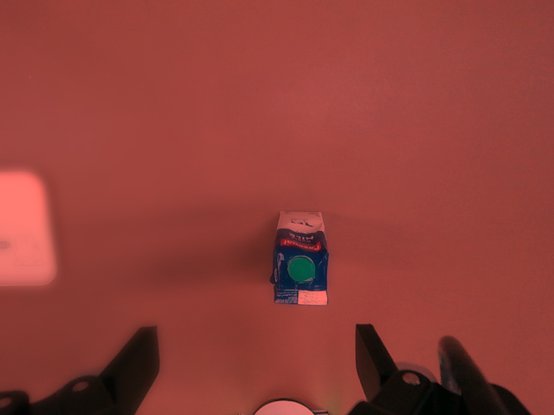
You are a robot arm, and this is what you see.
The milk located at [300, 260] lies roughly 272 millimeters from the fingertips.
